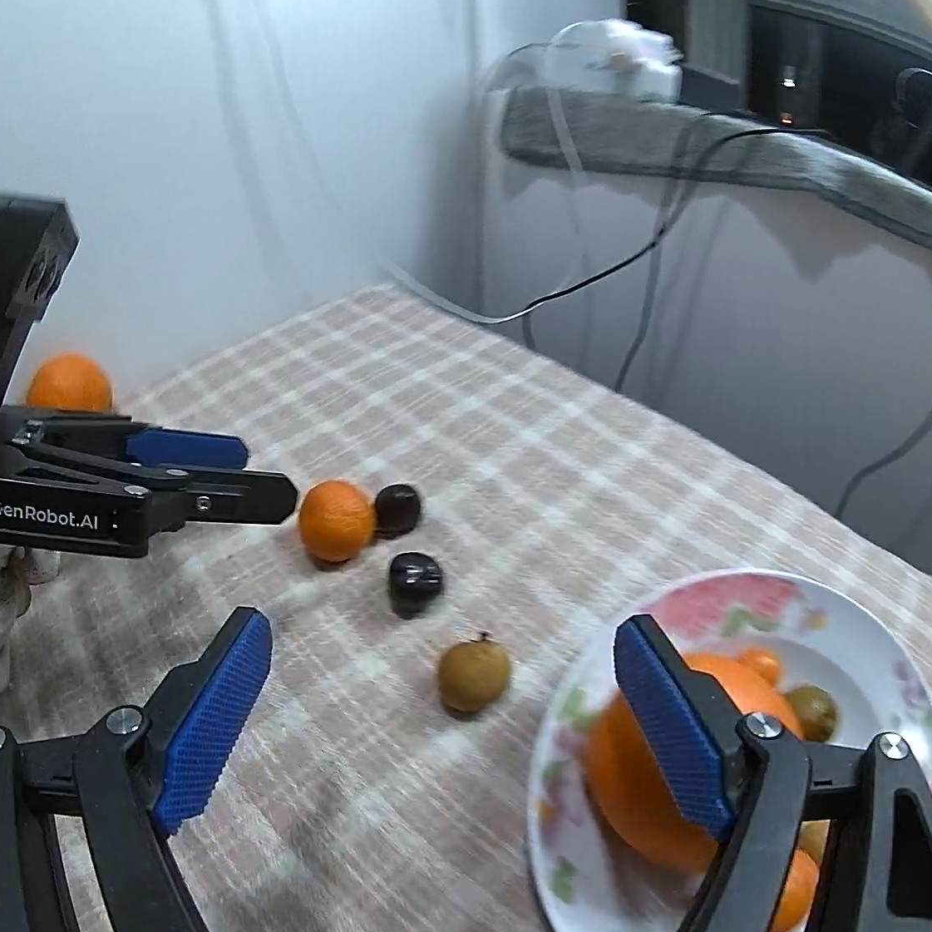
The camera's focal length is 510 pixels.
**With columns numbered from the left edge, is the column shift that would bring the flowered plate near column 724, row 601 to the centre negative or positive?**
Negative

**Which way should the wrist camera pan, right or left, to bring the flowered plate near column 724, row 601 to the middle of the image?**
Right

